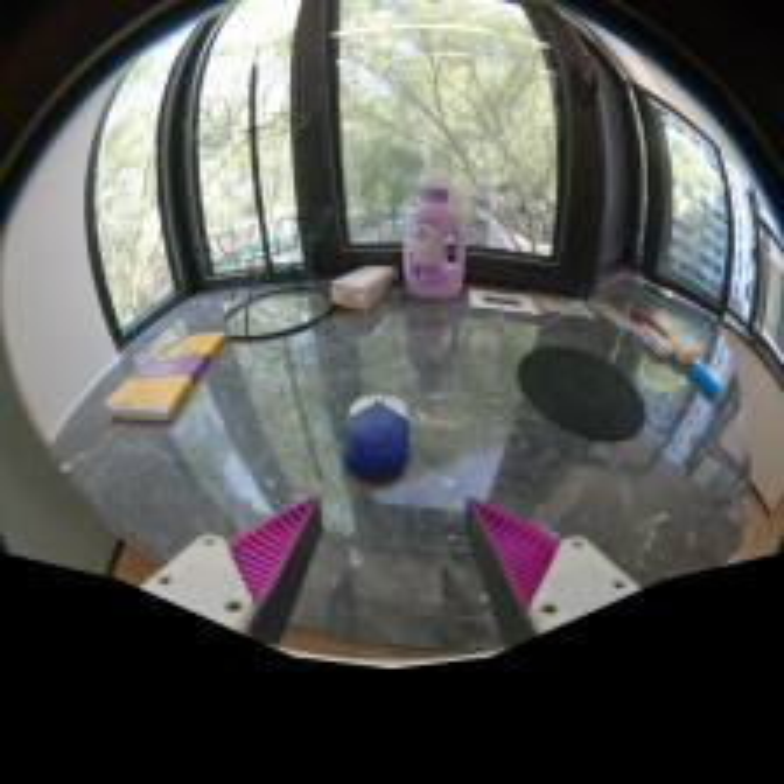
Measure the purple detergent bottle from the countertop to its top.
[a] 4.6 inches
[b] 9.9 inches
[b]
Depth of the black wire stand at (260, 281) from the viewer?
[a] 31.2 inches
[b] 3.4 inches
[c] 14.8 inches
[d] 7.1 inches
[a]
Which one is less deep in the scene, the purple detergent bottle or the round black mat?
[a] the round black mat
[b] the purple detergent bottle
[a]
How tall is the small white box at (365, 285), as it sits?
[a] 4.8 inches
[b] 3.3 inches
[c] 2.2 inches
[c]
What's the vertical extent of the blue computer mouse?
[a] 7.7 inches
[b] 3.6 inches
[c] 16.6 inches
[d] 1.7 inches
[d]
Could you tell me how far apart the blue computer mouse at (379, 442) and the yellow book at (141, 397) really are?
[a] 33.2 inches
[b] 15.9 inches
[b]
